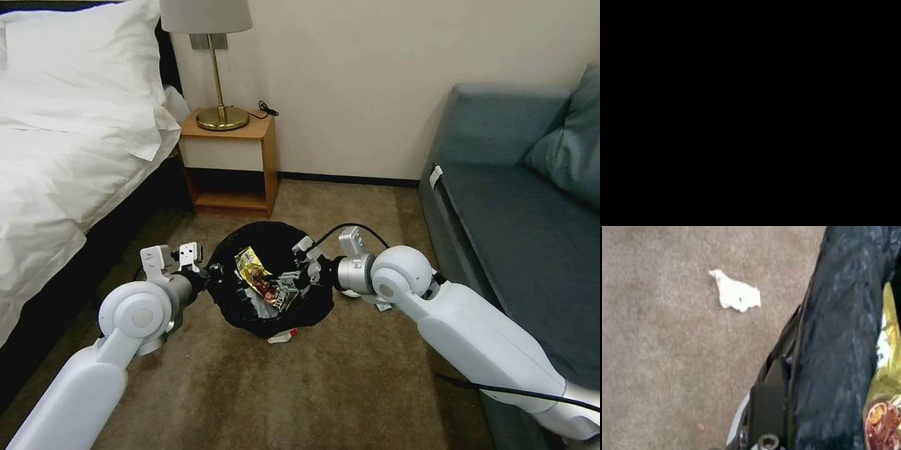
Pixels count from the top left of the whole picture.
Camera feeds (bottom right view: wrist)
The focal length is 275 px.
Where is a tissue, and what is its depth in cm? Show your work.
Location: (735, 292)
Opposite edges: (725, 308), (738, 280)
Size in the image = √((738 - 725)² + (308 - 280)²) = 31 px
Real size ≈ 6.7 cm
Distance = focal length · real size / size in the image = 275 · 6.7 / 31 = 59.4 cm
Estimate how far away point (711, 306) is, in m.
0.608
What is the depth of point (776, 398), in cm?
11.3
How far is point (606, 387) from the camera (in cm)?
47.6
